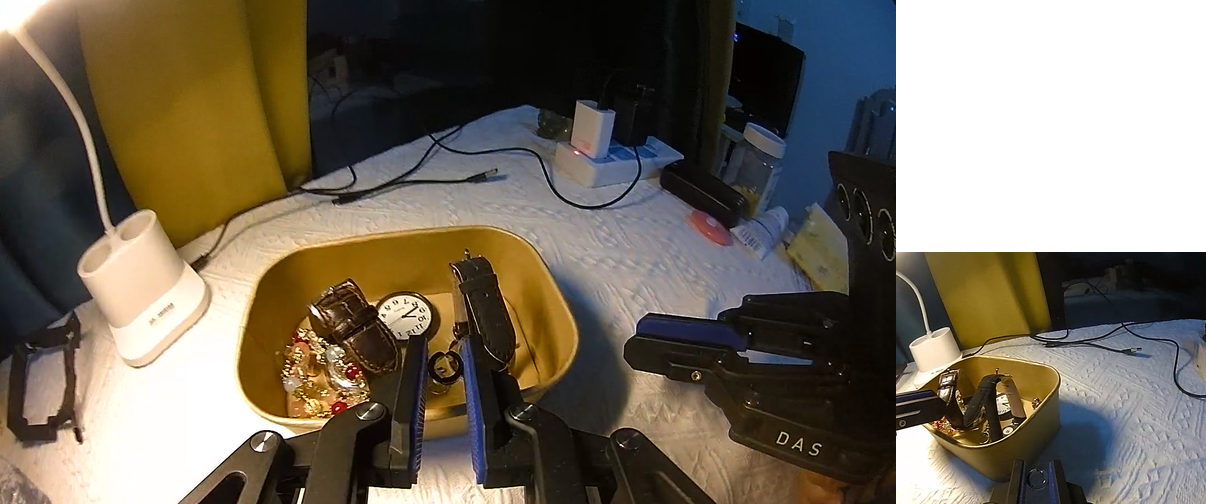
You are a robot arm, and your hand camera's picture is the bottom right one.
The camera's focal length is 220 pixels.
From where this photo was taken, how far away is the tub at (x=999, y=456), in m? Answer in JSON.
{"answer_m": 0.146}

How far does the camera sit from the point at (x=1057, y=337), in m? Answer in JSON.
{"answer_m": 0.417}

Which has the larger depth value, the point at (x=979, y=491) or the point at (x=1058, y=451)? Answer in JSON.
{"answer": "point at (x=1058, y=451)"}

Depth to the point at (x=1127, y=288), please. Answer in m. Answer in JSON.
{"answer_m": 0.396}

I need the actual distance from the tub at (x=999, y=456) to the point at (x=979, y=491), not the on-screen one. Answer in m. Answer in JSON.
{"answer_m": 0.051}

